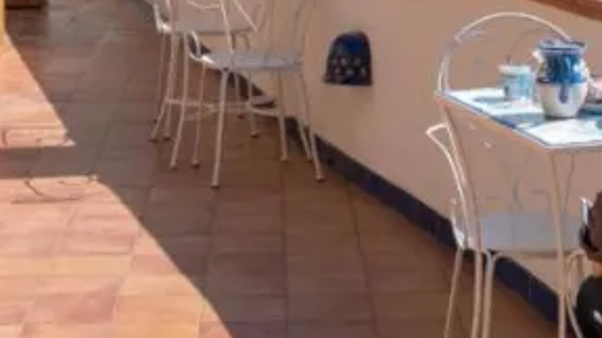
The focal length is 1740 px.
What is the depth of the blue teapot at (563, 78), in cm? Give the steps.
Endpoints: (562, 38), (562, 119)
Real span ≈ 17.9 cm
Span in pixels = 119 - 38 = 81 px
Depth = focal length * real span / span in pixels = 1740 * 17.9 / 81 = 384.5 cm
